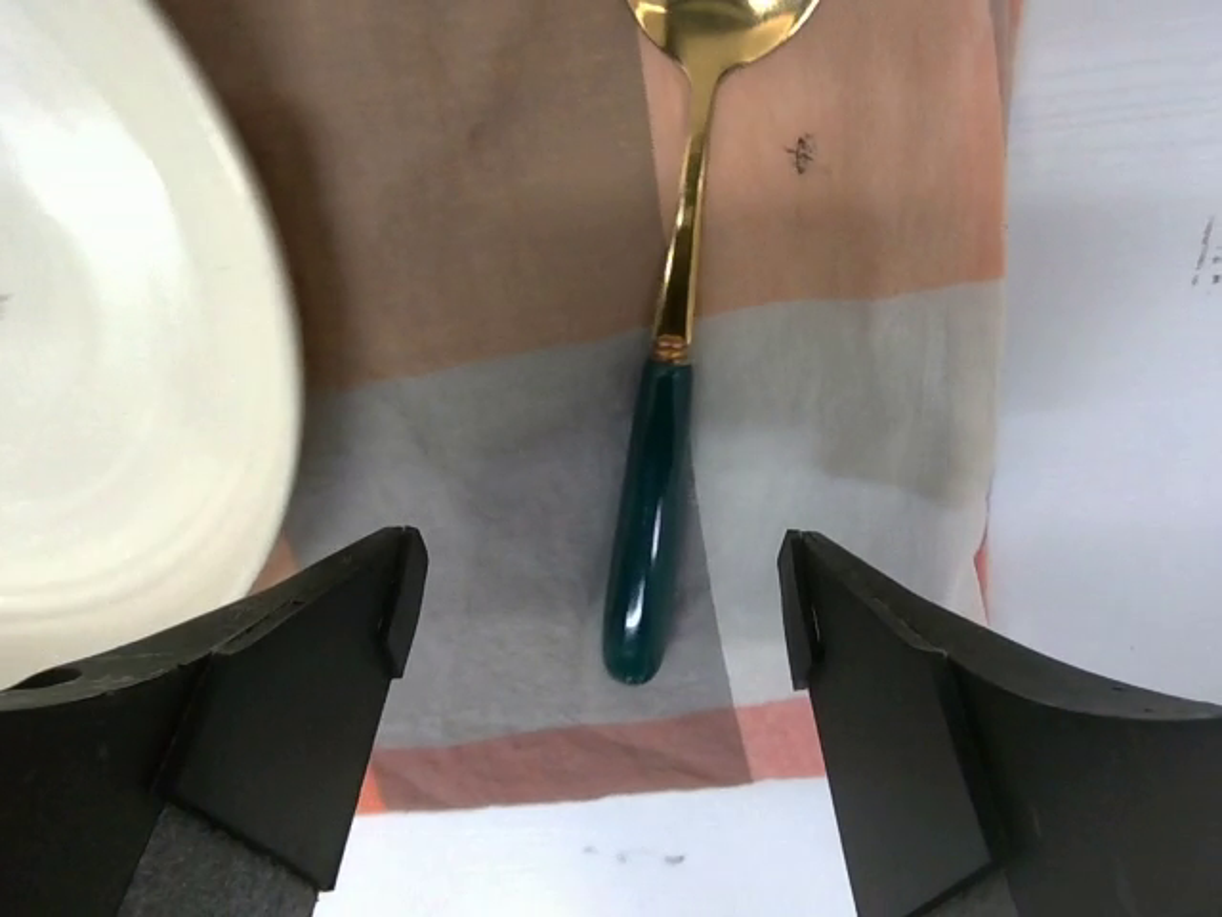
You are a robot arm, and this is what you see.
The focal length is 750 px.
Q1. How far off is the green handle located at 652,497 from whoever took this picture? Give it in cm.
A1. 16.9 cm

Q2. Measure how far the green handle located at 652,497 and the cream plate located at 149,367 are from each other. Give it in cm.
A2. 11.2 cm

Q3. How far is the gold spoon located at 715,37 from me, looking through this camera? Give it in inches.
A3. 5.2 in

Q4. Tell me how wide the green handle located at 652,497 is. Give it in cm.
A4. 1.5 cm

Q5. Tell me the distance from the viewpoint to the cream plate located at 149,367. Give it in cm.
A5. 16.0 cm

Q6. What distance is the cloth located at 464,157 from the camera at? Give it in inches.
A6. 5.6 in

